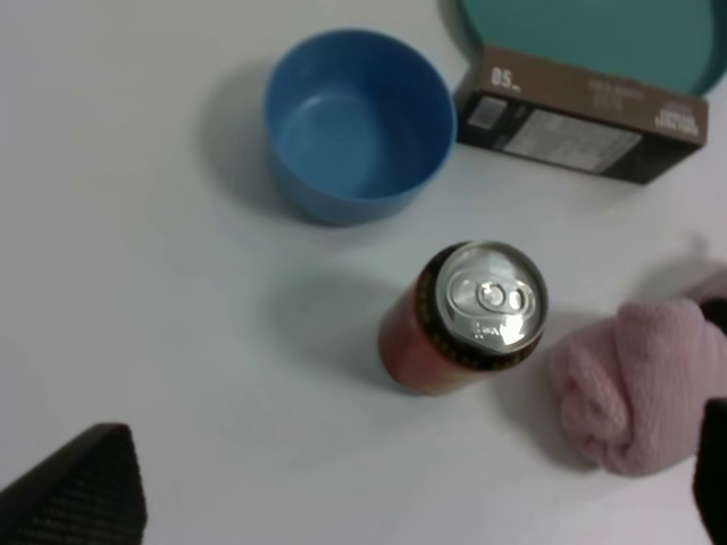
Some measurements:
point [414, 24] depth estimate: 0.49 metres
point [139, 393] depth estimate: 0.37 metres
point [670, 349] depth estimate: 0.36 metres
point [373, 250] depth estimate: 0.43 metres
